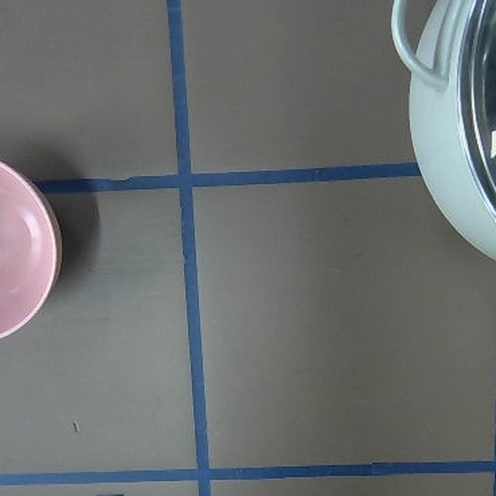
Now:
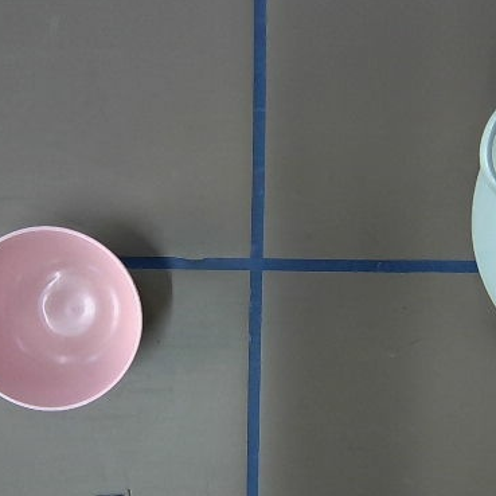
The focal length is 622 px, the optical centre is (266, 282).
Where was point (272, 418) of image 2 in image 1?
[214, 344]
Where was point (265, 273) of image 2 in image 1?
[195, 190]
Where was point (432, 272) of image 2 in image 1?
[374, 177]
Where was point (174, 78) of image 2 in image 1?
out of view
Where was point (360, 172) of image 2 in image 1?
[289, 72]
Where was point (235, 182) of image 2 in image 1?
[155, 92]
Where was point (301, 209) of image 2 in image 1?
[228, 117]
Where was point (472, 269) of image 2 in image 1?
[416, 172]
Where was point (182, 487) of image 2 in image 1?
[127, 418]
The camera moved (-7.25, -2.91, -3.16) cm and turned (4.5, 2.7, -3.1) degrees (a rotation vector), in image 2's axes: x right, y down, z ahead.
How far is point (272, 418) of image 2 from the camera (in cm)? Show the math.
Match in image 1: (214, 344)
Lens distortion: small
With the camera's turn undone = (214, 344) rotated by (-4.5, -2.7, 3.1) degrees = (179, 391)
Disparity in x = 179 - 272 = -93 px
Pixels from centre = 179 - 266 = -87 px
Depth = (focal length * move right - pixels from centre * move ahead) / disparity = (622 * (-7.25) - (-87) * (-3.16)) / (-93) = (-4509.5 - 274.92) / (-93) = -4784.42 / (-93) = 51.4 cm
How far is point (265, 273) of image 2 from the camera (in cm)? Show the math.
Match in image 1: (195, 190)
Lens distortion: small
With the camera's turn undone = (195, 190) rotated by (-4.5, -2.7, 3.1) degrees = (170, 235)
Disparity in x = 170 - 265 = -95 px
Pixels from centre = 170 - 266 = -96 px
Depth = (focal length * move right - pixels from centre * move ahead) / disparity = (622 * (-7.25) - (-96) * (-3.16)) / (-95) = (-4509.5 - 303.36) / (-95) = -4812.86 / (-95) = 50.7 cm
